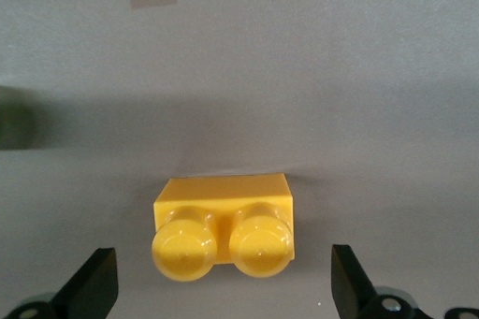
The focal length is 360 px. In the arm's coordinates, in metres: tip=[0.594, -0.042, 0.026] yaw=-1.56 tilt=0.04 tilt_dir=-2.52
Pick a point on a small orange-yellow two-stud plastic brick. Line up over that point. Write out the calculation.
Small orange-yellow two-stud plastic brick: at (224, 226)
Where the gripper would land: (226, 253)
Error right in the picture ~ 0.000 m
Error up in the picture ~ 0.014 m
Picture right, in the arm's axes = (cos(yaw), sin(yaw)) = (cos(-1.56), sin(-1.56)) = (0.011, -1.000)
Picture up, in the arm's axes = (-sin(yaw), cos(yaw)) = (1.000, 0.011)
Move = error right * picture right + error up * picture up = 0.000 * (0.011, -1.000) + 0.014 * (1.000, 0.011) = (0.014, 0.000) m
Target = tip + move = (0.594, -0.042) + (0.014, 0.000) = (0.608, -0.042) m
Length of the move = sqrt(0.014**2 + 0.000**2) = 0.014 m
Lined up before moving (within 0.02 m)? 0.014 < 0.02, so yes
